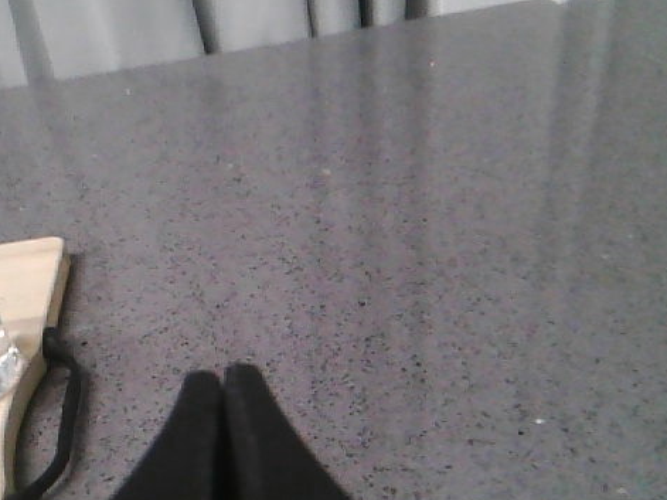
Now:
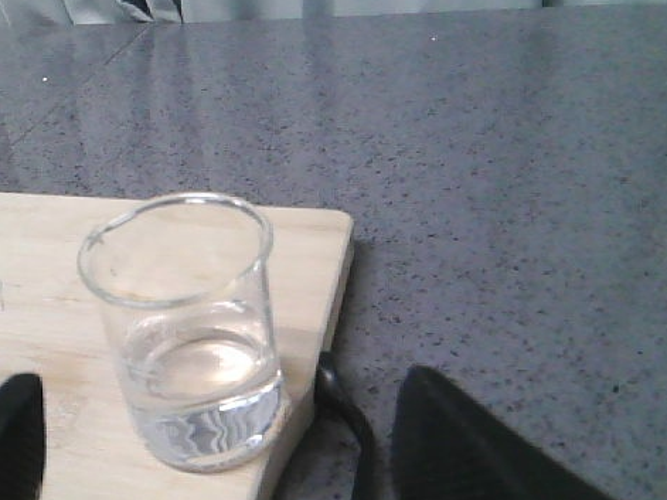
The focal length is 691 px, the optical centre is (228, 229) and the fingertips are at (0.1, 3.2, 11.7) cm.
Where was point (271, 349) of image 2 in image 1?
[2, 331]
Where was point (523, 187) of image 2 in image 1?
[180, 196]
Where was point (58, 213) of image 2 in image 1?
out of view
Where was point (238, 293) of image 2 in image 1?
out of view
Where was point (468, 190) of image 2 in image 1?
[146, 204]
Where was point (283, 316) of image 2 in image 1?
[19, 312]
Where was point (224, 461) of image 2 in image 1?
out of view
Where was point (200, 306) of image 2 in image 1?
out of view
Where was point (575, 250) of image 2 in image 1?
[206, 231]
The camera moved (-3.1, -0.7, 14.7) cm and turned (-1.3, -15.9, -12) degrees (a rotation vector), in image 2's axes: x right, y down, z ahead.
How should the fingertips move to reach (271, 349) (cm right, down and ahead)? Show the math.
Same point in image 1: (2, 331)
Lens distortion: small
With the camera's turn undone = (2, 331) rotated by (1.3, 15.9, 12) degrees = (187, 283)
Parallax in x = 187 - 271 = -84 px
Pixels from centre = 187 - 228 = -41 px
Depth = (focal length × move right - pixels from centre × move ahead) / parallax = (691 × (-3.1) - (-41) × 14.7) / (-84) = (-2142.1 - (-602.7)) / (-84) = -1539.4 / (-84) = 18.3 cm
Right of the camera = (x - centre x) × depth / focal length = (271 - 228) × 18.3 / 691 = 1.1 cm
Down from the camera = (y - centre y) × depth / focal length = (349 - 229) × 18.3 / 691 = 3.2 cm
From the fingertips = (right, down, depth) - fingertips = (1.1, 3.2, 18.3) - (0.1, 3.2, 11.7) = (1.0, 0.0, 6.6) cm
If I closed now, would that point be between the fingertips? no
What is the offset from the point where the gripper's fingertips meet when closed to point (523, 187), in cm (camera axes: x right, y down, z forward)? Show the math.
Same point in image 1: (180, 196)
Lens distortion: small
With the camera's turn undone = (180, 196) rotated by (1.3, 15.9, 12) degrees = (382, 190)
Parallax in x = 382 - 523 = -141 px
Pixels from centre = 382 - 228 = 154 px
Depth = (focal length × move right - pixels from centre × move ahead) / parallax = (691 × (-3.1) - 154 × 14.7) / (-141) = (-2142.1 - 2263.8) / (-141) = -4405.9 / (-141) = 31.2 cm
Right of the camera = (x - centre x) × depth / focal length = (523 - 228) × 31.2 / 691 = 13.3 cm
Down from the camera = (y - centre y) × depth / focal length = (187 - 229) × 31.2 / 691 = -1.9 cm
From the fingertips = (right, down, depth) - fingertips = (13.3, -1.9, 31.2) - (0.1, 3.2, 11.7) = (13.2, -5.1, 19.5) cm
If I closed now, would that point be between the fingertips? no
